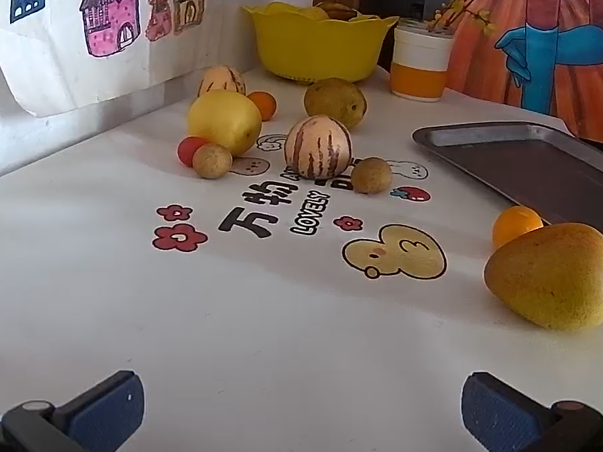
Counting pixel columns from the left edge, does the yellow fruit at pixel 558,275 sit in a higher-numbered column than the striped melon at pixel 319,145?
a) no
b) yes
Answer: b
If the arm must stay on the far side of the yellow fruit at pixel 558,275 from the striped melon, which side of the yellow fruit at pixel 558,275 should it be on, right or left?
a) left
b) right
Answer: b
Which of the yellow fruit at pixel 558,275 or the striped melon has the larger y coordinate if y increases upward in the image?
a) the yellow fruit
b) the striped melon
Answer: b
Judging sizes from this photo as if everything were the same distance away, would you underestimate or overestimate the size of the yellow fruit at pixel 558,275 relative to the striped melon?
a) overestimate
b) underestimate
Answer: a
